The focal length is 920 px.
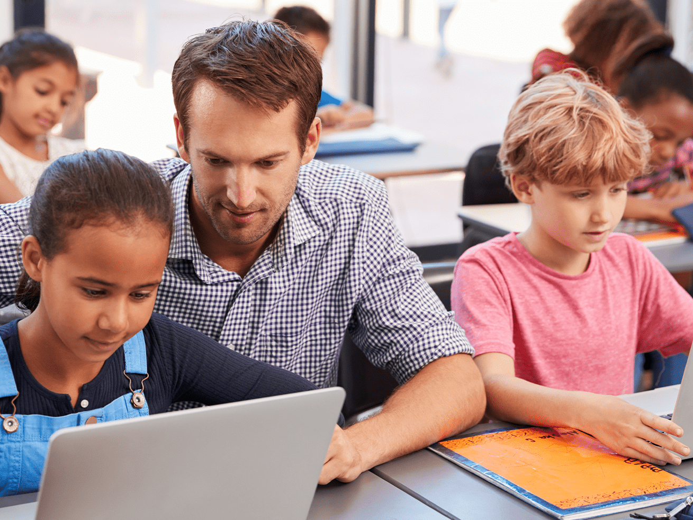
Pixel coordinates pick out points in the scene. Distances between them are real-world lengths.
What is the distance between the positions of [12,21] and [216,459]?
3.74 m

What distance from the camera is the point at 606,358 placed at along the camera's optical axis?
1581mm

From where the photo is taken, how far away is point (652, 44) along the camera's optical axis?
2783mm

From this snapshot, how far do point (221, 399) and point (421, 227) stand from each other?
11.9ft

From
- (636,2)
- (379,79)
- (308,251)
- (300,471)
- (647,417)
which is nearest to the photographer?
(300,471)

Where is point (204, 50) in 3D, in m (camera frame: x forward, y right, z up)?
(1.28, -0.20, 0.29)

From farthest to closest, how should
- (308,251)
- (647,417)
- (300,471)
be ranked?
(308,251) → (647,417) → (300,471)

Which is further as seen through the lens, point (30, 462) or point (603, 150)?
point (603, 150)

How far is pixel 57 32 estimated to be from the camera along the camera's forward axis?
169 inches

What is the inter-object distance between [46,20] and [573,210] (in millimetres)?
3332

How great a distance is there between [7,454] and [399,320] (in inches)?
23.8

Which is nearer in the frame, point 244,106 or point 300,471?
point 300,471

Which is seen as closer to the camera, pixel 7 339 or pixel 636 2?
pixel 7 339

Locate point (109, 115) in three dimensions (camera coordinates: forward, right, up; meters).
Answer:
(4.51, -1.16, 0.71)

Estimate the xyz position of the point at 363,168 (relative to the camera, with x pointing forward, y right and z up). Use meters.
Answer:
(2.93, 0.06, 0.29)

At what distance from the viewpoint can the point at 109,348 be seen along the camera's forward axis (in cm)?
104

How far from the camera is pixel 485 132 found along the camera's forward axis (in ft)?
18.6

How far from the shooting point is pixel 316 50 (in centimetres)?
143

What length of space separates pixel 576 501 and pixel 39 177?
0.73 metres

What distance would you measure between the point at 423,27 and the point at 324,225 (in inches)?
159

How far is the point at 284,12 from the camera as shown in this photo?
3.64 metres

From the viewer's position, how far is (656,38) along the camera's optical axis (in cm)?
280

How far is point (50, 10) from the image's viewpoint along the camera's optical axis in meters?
4.22
